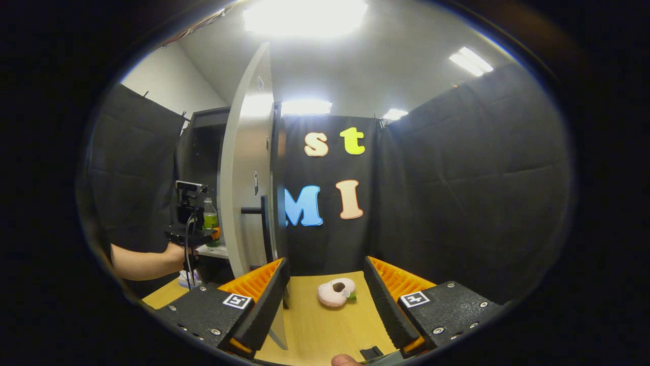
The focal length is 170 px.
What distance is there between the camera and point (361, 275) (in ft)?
2.523

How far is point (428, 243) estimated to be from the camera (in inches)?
26.72

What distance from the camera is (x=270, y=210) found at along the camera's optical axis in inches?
18.90

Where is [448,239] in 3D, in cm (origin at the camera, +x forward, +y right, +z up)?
(58.3, 59.4, -28.7)

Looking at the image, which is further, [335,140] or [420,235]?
[335,140]

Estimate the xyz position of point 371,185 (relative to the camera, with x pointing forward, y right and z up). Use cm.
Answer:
(111.2, 32.2, 1.3)

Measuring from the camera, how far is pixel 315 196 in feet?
3.393

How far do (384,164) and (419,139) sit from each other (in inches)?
13.50

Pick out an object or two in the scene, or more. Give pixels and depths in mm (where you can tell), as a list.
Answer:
- white cabinet door (249, 178): 242 mm
- pink doughnut-like toy (336, 292): 520 mm
- bottle (210, 221)
- wooden table (315, 330)

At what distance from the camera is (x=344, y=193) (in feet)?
3.532

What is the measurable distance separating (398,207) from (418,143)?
467mm

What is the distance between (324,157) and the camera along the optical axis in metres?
1.156

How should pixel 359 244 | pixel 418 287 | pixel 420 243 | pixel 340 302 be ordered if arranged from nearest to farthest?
pixel 418 287 → pixel 340 302 → pixel 420 243 → pixel 359 244

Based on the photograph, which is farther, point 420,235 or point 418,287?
point 420,235

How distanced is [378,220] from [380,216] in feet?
0.115

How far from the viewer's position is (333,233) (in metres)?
0.987

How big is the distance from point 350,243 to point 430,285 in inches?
38.70

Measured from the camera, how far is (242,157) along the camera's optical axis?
0.201 metres
